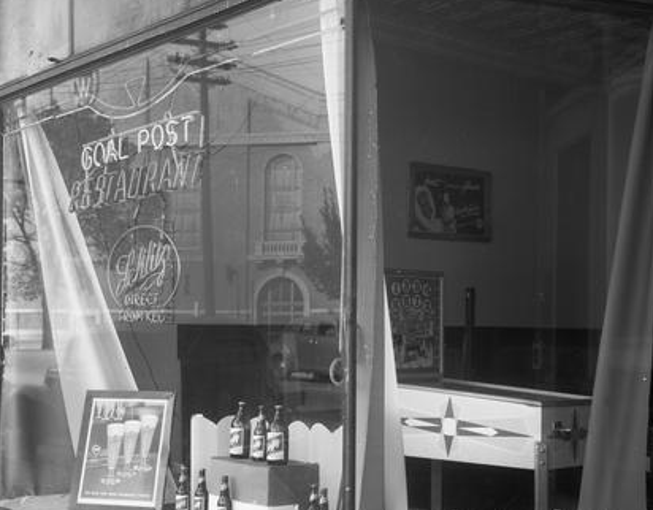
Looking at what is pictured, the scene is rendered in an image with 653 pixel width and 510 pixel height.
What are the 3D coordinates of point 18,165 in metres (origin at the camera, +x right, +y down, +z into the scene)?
(-1.73, -0.50, 6.09)

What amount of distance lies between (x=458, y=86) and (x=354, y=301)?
9.37 feet

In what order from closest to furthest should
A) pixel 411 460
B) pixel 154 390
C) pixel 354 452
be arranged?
1. pixel 354 452
2. pixel 411 460
3. pixel 154 390

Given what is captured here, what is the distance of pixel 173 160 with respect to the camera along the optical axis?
550 cm

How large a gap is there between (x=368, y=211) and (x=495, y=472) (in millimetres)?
1746

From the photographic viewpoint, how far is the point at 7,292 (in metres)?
6.09

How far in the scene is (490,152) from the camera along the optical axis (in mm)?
6647

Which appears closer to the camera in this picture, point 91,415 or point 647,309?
point 647,309

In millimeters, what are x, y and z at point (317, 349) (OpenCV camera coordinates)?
(-39, 425, 4873)

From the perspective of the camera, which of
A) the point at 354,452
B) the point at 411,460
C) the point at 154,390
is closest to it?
the point at 354,452

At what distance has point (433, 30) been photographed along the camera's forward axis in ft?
17.3

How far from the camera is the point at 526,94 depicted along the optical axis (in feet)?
20.9

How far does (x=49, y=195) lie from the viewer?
19.7ft

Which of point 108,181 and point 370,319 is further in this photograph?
point 108,181

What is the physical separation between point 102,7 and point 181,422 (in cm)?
215

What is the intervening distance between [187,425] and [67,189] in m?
1.50

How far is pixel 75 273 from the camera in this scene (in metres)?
5.89

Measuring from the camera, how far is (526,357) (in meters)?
6.45

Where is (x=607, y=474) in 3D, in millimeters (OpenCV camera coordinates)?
(1184, 924, 4539)

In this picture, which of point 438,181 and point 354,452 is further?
point 438,181

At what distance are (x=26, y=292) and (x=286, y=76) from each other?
217cm

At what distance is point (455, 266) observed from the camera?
633 centimetres

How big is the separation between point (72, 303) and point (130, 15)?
5.29 ft
